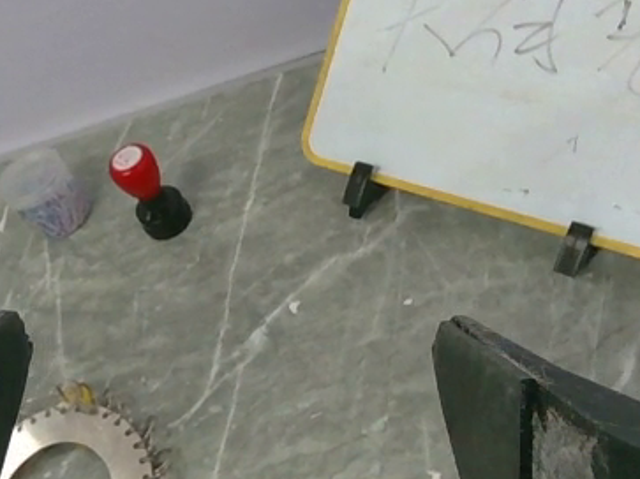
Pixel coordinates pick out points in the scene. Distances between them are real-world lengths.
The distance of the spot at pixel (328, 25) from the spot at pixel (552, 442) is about 591 mm.
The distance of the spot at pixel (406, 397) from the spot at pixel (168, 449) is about 153 mm.
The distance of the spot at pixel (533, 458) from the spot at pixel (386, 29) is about 434 mm.
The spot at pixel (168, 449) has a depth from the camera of 431 mm.
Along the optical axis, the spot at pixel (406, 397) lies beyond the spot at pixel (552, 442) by 322 mm.
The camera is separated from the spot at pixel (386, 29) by 494 mm.
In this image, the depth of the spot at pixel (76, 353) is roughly 496 mm.
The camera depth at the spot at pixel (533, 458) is 99 mm.
